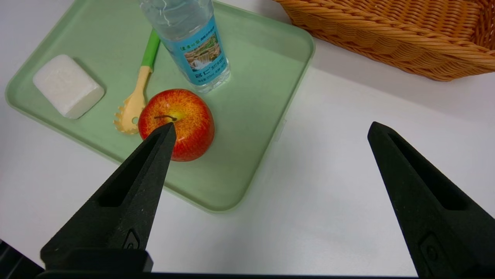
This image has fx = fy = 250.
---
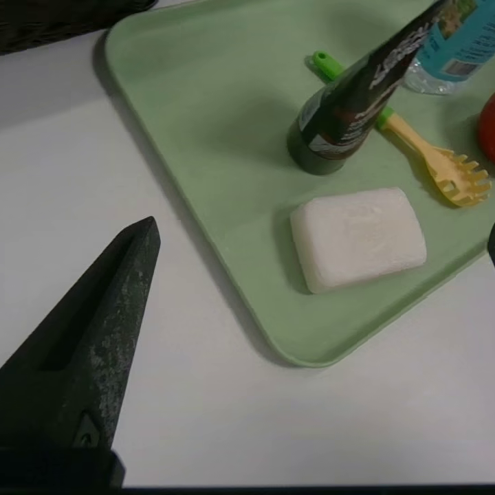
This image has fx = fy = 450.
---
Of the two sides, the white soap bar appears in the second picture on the right.
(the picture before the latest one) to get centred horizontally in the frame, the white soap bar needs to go right.
